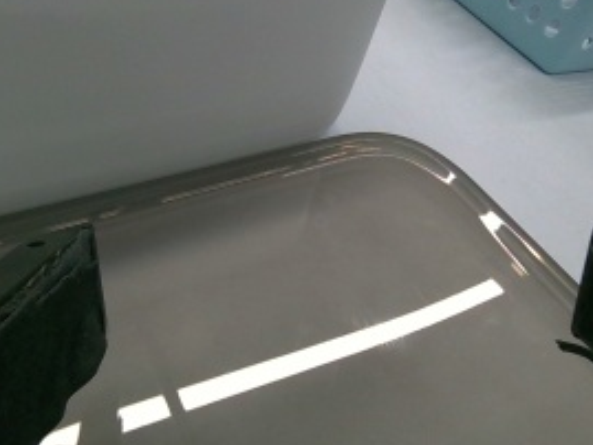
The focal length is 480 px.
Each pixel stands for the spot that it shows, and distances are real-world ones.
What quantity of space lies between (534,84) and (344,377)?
212mm

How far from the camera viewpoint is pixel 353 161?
184 mm

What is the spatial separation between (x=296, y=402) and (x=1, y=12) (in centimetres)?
10.8

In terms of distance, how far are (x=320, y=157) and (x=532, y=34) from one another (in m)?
0.173

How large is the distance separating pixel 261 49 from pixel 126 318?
0.273 feet

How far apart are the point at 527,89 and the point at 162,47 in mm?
210

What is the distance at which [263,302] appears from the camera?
0.137m

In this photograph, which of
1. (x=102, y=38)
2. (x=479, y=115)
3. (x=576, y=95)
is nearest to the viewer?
(x=102, y=38)

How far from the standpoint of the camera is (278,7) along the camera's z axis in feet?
0.424

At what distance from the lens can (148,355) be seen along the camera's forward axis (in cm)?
12.0

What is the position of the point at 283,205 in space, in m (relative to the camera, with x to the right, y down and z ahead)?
(-0.005, -0.006, 0.162)

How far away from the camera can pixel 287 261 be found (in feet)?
0.486

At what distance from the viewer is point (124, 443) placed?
0.347ft

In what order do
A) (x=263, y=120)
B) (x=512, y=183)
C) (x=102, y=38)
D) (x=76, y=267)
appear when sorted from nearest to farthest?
(x=76, y=267)
(x=102, y=38)
(x=263, y=120)
(x=512, y=183)

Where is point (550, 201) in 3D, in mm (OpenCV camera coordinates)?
(104, -9, 197)

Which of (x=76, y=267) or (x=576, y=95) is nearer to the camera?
(x=76, y=267)

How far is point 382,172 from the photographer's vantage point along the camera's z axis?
0.184 m

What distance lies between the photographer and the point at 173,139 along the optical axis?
0.146 meters

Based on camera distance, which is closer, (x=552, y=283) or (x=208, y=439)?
(x=208, y=439)

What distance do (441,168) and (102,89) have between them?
0.132 m

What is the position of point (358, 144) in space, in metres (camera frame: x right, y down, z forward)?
(0.024, -0.031, 0.191)

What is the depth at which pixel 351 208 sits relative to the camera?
0.553ft
